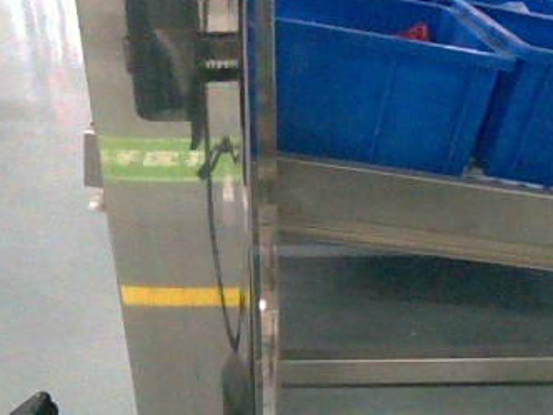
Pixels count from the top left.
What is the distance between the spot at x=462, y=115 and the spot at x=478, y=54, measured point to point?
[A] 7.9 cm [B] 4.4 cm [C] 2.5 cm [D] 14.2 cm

A

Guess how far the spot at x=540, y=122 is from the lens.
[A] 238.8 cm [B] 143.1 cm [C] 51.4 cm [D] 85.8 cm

D

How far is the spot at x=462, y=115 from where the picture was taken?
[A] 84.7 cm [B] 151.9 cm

A

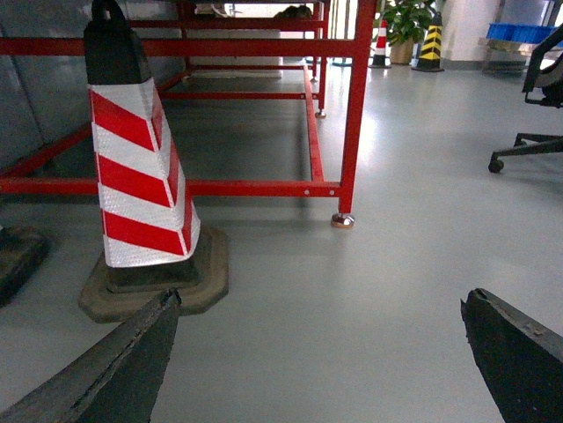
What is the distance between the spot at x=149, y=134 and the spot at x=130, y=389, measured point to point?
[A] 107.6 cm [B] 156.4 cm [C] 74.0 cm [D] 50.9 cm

C

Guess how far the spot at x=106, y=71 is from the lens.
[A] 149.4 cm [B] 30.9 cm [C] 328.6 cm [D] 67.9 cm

D

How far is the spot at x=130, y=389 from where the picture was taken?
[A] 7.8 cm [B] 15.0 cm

A

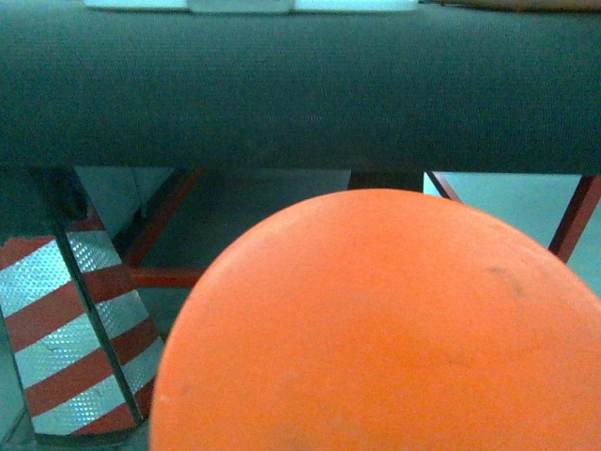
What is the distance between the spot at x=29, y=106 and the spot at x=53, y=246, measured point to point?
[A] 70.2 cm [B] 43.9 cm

B

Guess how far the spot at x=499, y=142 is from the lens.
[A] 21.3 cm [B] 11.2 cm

A

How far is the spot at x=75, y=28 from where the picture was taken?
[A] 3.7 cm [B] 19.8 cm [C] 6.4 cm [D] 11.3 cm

B

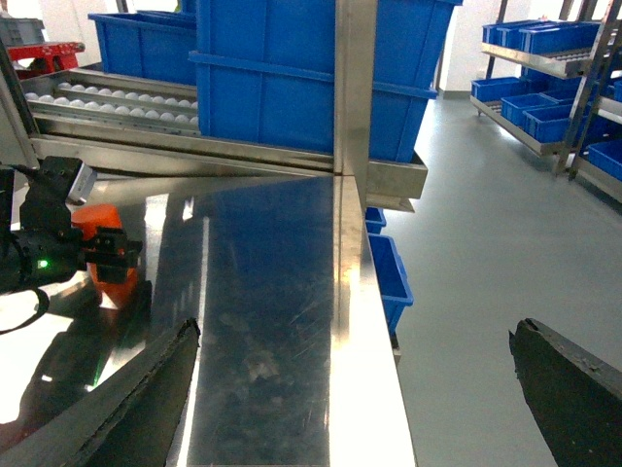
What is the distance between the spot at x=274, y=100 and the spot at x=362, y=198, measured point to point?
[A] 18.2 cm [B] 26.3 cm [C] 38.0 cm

B

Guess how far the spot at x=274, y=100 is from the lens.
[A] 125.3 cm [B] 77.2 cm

B

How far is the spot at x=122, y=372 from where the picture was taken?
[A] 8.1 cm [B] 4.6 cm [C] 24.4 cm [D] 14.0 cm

A

